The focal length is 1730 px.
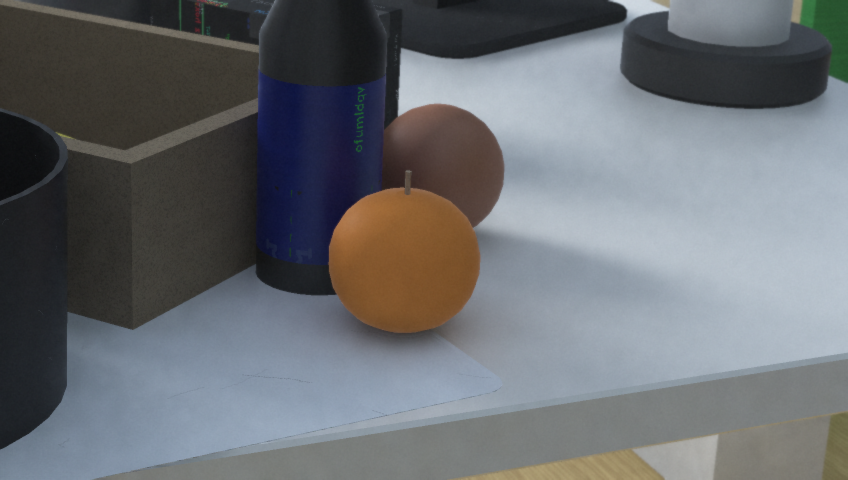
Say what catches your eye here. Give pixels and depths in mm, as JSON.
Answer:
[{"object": "ball", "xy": [445, 157], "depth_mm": 830}]

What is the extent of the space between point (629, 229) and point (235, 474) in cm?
31.7

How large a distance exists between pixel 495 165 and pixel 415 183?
42 millimetres

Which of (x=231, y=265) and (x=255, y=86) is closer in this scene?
(x=231, y=265)

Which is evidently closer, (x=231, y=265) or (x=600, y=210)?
(x=231, y=265)

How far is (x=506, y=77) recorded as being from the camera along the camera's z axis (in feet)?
3.835

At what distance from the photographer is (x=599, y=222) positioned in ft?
2.961

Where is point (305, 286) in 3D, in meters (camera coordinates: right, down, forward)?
(-0.054, 0.021, 0.788)

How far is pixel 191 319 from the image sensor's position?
0.757 m

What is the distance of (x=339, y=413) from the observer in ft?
2.221

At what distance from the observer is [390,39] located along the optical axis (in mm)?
1017

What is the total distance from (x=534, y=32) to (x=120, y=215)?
1.922 ft

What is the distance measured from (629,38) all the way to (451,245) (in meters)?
0.470

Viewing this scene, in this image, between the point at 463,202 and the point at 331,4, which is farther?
the point at 463,202

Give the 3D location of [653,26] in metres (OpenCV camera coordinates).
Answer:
(0.156, -0.145, 1.177)

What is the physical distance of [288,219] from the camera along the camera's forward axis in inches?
30.69

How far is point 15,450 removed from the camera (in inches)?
25.02

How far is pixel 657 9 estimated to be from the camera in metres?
1.390
